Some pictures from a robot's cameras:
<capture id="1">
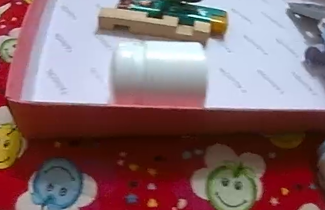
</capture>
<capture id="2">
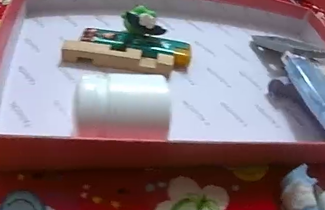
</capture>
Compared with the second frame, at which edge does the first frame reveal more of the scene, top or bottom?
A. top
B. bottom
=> B. bottom
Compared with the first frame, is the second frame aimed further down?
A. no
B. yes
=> A. no
